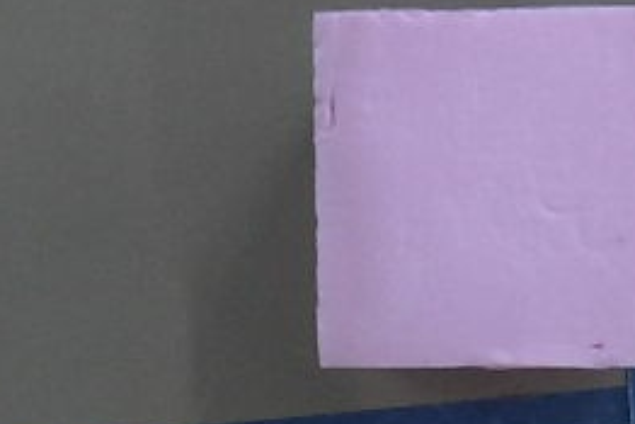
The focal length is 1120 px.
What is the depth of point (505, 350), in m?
0.189
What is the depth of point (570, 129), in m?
0.189
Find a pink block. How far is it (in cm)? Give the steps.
Location: (500, 151)
Edge pixels: (499, 11), (505, 367)
Size in the image = sqrt((505 - 499)**2 + (367 - 11)**2) = 356 px
Real size ~ 6.0 cm
Depth = focal length * real size / size in the image = 1120 * 6.0 / 356 = 18.9 cm
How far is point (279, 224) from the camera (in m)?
0.248
